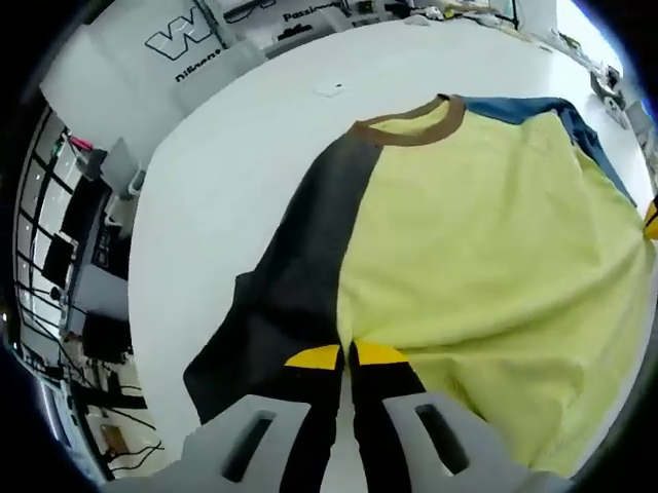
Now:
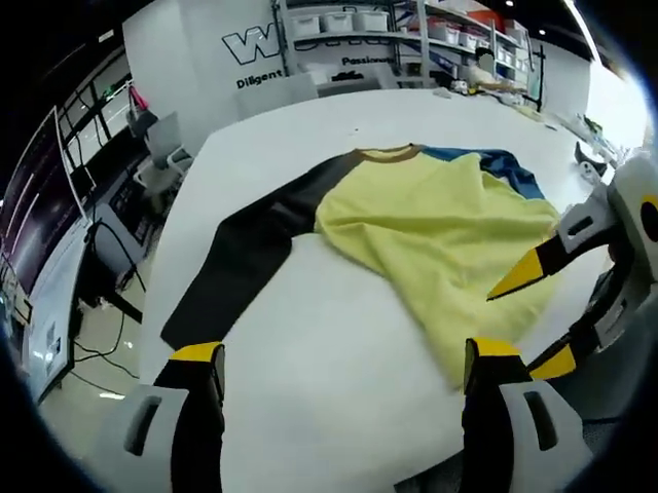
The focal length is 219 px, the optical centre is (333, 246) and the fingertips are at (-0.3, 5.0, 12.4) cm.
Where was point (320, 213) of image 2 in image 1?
[343, 328]
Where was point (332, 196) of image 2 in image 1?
[355, 270]
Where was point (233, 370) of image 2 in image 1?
out of view
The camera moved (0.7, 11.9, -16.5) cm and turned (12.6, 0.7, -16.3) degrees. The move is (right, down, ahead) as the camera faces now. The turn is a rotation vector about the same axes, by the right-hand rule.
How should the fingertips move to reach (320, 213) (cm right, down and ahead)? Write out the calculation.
Match in image 1: (343, 328)
Lens distortion: small
Without the rotation = (343, 328) rotated by (-12.6, -0.7, 16.3) degrees = (308, 387)
Disparity in y = 387 - 213 = 174 px
Pixels from centre = 387 - 246 = 141 px
Depth = (focal length * move down - pixels from centre * move ahead) / disparity = (219 * 11.9 - 141 * (-16.5)) / 174 = (2606.1 - (-2326.5)) / 174 = 4932.6 / 174 = 28.3 cm
Right of the camera ~ -1.8 cm
Down from the camera ~ -4.4 cm
Offset = (right, down, depth) - fingertips = (-1.8, -4.4, 28.3) - (-0.3, 5.0, 12.4) = (-1.5, -9.4, 15.9) cm
Between the fingers? no
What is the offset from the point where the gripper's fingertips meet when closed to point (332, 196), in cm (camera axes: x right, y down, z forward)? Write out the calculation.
Match in image 1: (355, 270)
Lens distortion: small
Without the rotation = (355, 270) rotated by (-12.6, -0.7, 16.3) degrees = (338, 325)
Disparity in y = 325 - 196 = 129 px
Pixels from centre = 325 - 246 = 79 px
Depth = (focal length * move down - pixels from centre * move ahead) / disparity = (219 * 11.9 - 79 * (-16.5)) / 129 = (2606.1 - (-1303.5)) / 129 = 3909.6 / 129 = 30.3 cm
Right of the camera ~ -0.2 cm
Down from the camera ~ -7.1 cm
Offset = (right, down, depth) - fingertips = (-0.2, -7.1, 30.3) - (-0.3, 5.0, 12.4) = (0.1, -12.1, 17.9) cm
Between the fingers? no
